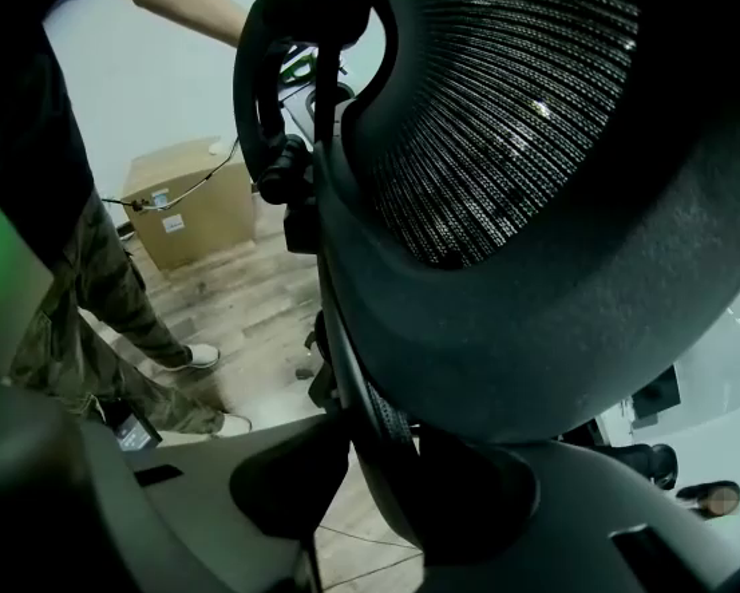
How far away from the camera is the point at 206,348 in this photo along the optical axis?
81.7 cm

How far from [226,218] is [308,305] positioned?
2.402ft

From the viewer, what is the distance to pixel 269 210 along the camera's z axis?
4.876 feet

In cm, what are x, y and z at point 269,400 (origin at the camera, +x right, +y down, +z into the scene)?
(-49.0, 49.5, 85.1)

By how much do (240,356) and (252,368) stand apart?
90 millimetres

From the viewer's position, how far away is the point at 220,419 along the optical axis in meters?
0.723

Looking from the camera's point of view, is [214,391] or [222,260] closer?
[214,391]

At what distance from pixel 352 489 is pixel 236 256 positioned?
4.890 ft

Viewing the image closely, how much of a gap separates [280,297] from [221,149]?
92.1 cm

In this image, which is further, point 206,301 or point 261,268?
point 261,268

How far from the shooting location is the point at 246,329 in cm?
99.0

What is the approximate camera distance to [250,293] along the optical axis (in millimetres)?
1101

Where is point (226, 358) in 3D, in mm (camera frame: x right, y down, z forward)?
(-727, 298, 880)

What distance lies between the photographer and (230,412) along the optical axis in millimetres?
758

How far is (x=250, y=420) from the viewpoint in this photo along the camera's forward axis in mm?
773

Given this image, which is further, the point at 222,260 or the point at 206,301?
the point at 222,260

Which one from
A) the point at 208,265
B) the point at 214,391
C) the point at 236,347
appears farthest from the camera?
the point at 208,265

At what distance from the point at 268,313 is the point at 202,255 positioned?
62.2 cm

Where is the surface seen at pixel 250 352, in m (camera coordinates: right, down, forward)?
(-0.616, 0.281, 0.940)

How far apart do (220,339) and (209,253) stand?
23.83 inches

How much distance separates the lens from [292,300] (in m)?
1.171

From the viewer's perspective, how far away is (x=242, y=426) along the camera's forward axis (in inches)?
29.39

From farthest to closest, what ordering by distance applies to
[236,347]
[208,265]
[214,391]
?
[208,265], [236,347], [214,391]
